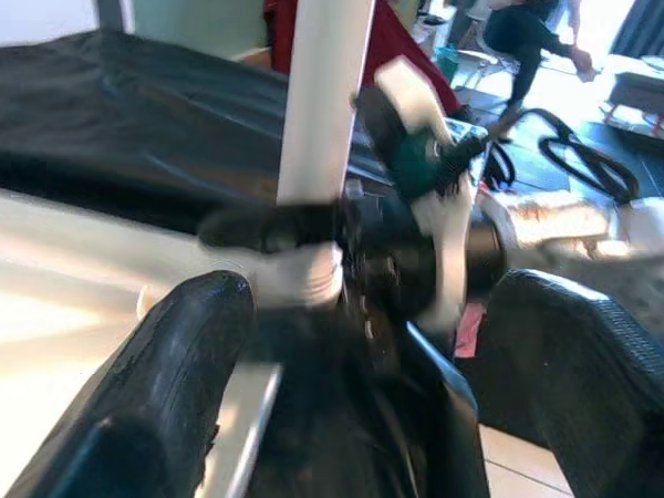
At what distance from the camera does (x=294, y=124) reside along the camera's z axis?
24.5 centimetres

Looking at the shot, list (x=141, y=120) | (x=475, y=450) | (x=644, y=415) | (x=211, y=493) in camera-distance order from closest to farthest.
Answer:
1. (x=644, y=415)
2. (x=211, y=493)
3. (x=475, y=450)
4. (x=141, y=120)

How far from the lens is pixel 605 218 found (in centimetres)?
23.7

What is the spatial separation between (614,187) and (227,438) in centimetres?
24.4

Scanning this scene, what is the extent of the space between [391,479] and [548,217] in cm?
16.8

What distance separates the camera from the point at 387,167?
0.716 ft

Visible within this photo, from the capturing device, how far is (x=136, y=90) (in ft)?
1.595

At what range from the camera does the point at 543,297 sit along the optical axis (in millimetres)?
83

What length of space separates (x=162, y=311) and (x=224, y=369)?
17 mm

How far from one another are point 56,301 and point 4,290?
33 mm

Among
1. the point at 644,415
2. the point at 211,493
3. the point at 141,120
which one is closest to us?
the point at 644,415

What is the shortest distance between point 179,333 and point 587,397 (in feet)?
0.214

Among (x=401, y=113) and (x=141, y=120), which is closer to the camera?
(x=401, y=113)

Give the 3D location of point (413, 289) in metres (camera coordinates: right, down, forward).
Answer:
(0.042, 0.021, 0.229)

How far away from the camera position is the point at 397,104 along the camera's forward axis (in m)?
0.204

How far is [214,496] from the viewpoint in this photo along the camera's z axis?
201 millimetres

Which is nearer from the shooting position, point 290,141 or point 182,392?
point 182,392

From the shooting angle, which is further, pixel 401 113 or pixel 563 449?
pixel 401 113

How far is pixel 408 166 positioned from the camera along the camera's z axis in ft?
0.682

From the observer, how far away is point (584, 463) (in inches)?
2.73

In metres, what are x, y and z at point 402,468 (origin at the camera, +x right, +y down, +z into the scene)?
(0.040, 0.125, 0.253)

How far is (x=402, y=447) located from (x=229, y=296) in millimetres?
216

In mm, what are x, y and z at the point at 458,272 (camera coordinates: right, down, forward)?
(61, 12, 214)
